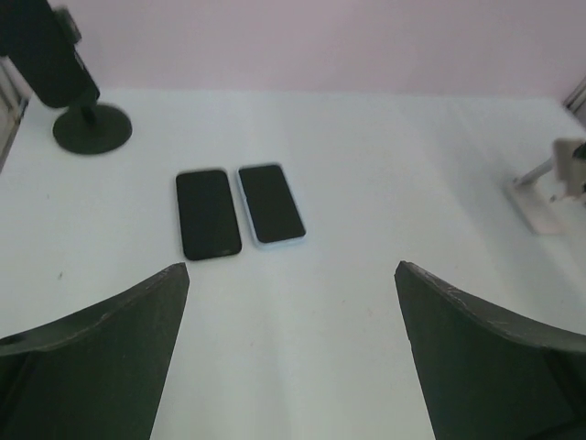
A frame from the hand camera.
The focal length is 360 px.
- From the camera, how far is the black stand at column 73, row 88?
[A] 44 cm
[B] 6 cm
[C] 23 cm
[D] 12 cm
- [A] 44 cm
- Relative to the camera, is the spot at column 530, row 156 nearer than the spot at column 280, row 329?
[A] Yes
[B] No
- [B] No
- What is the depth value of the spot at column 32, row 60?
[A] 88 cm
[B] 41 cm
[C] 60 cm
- [B] 41 cm
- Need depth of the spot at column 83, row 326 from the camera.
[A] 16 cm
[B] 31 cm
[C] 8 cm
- [C] 8 cm
